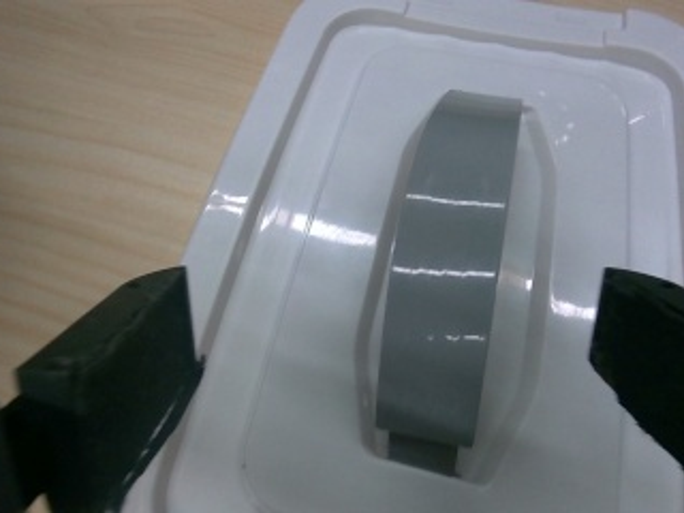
**Hey, which is nearer the camera, point (x=118, y=434) or point (x=610, y=238)?
A. point (x=118, y=434)
B. point (x=610, y=238)**
A

**Which of point (x=608, y=398) and point (x=317, y=52) is at the greater distance from the camera?
A. point (x=608, y=398)
B. point (x=317, y=52)**
B

**Let me know the depth of point (x=142, y=296).
A. 76 mm
B. 161 mm**
A

**Find the distance between point (x=550, y=82) and the camera.
A. 107 mm
B. 185 mm
C. 35 mm
D. 61 mm**
B

**How far does the camera sit from point (x=191, y=71)?
A. 62 mm
B. 347 mm
C. 196 mm
D. 111 mm**
C

**So how far is point (x=317, y=52) from point (x=191, y=71)?
A. 54 mm
B. 105 mm**
A

